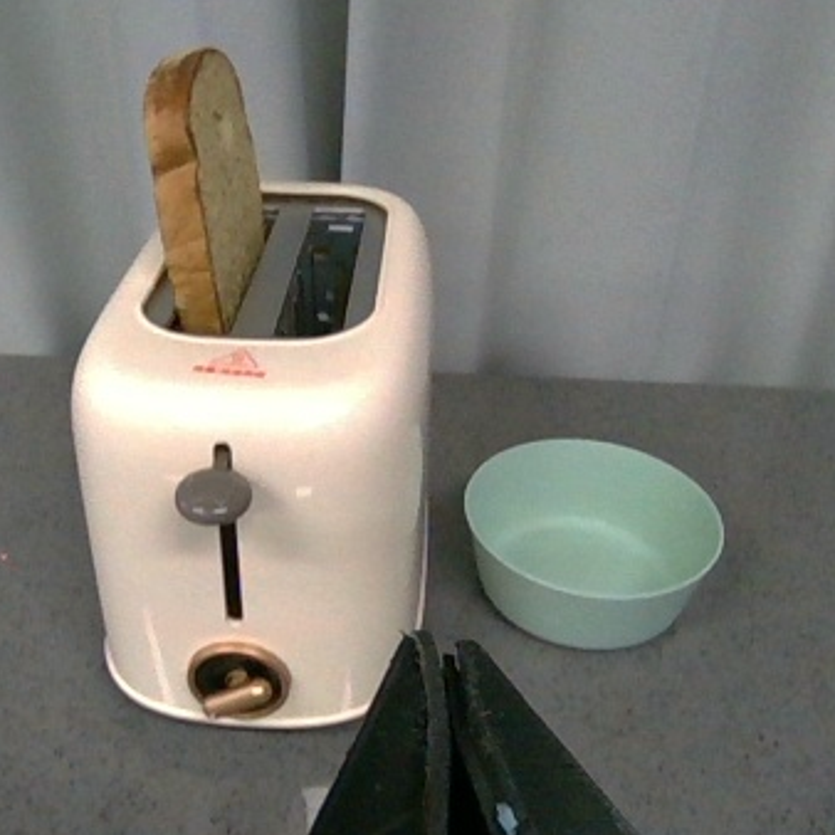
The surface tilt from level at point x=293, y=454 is 75 deg.
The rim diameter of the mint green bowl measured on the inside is 118mm.
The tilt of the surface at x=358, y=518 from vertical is 2 deg.
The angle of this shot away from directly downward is 60 deg.
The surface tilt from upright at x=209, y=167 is 7 deg.
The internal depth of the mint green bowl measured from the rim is 44mm.
